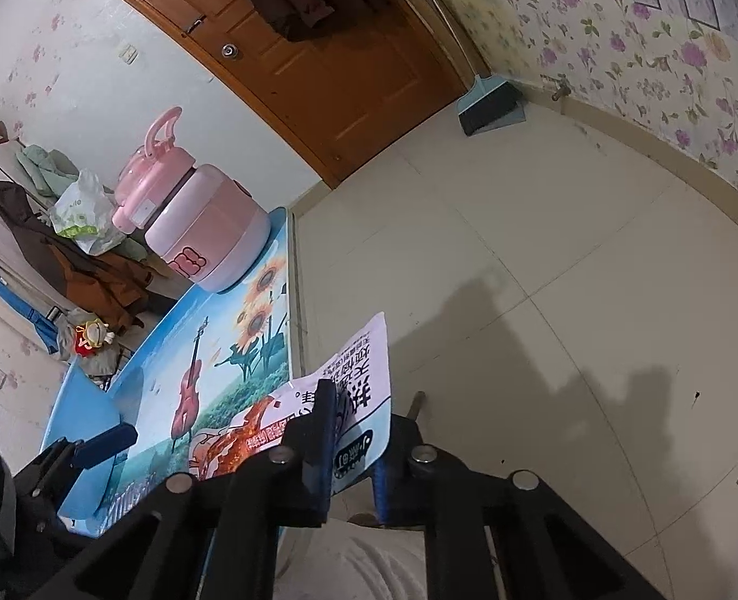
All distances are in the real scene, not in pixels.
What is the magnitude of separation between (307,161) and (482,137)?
2.802 ft

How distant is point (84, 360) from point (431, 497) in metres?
1.49

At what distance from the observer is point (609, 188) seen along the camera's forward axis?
0.70 meters

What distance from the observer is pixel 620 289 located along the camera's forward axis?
578 mm

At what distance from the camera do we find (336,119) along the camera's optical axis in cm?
143.1

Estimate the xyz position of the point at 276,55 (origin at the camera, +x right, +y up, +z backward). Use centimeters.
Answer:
(-39.6, 110.8, -115.6)

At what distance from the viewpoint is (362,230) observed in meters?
1.30

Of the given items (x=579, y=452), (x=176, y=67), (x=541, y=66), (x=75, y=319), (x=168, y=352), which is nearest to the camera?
(x=168, y=352)

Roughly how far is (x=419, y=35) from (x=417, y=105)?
1.258 feet

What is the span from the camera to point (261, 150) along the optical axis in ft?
4.83

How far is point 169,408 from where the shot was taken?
0.25m

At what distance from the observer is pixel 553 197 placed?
2.671ft

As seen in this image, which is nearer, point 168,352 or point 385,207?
point 168,352

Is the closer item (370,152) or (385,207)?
(385,207)

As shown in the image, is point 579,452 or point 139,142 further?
point 139,142

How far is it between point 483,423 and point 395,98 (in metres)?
1.47

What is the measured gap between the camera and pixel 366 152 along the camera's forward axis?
1.58m

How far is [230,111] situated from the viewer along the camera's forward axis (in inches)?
50.90

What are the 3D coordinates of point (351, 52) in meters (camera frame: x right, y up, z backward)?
(-0.060, 1.134, -1.217)

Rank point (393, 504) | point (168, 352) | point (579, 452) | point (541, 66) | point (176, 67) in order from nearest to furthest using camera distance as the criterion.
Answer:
point (393, 504) < point (168, 352) < point (579, 452) < point (541, 66) < point (176, 67)

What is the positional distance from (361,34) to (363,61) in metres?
0.14

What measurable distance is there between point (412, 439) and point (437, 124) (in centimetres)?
164.8

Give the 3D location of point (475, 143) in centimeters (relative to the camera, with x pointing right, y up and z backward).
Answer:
(43.3, 62.2, -117.4)
